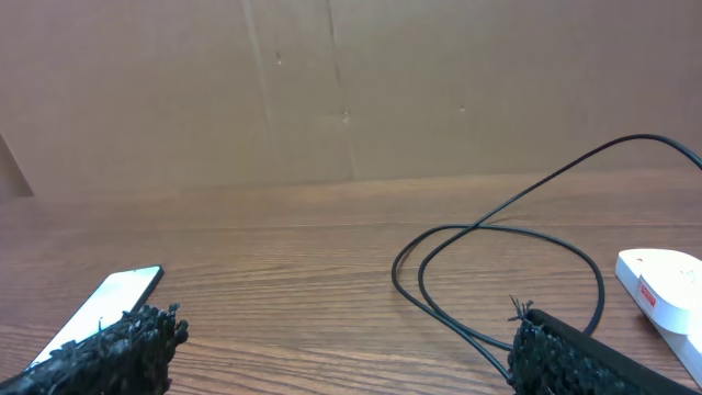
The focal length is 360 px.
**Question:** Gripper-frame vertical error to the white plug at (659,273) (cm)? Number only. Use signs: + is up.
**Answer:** -9.9

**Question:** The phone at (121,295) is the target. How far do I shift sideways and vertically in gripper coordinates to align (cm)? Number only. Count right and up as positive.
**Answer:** [-27.1, -21.0]

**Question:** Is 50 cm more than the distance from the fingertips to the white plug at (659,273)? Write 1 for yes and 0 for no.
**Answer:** 1

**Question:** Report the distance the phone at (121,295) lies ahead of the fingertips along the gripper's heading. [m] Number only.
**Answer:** 0.258

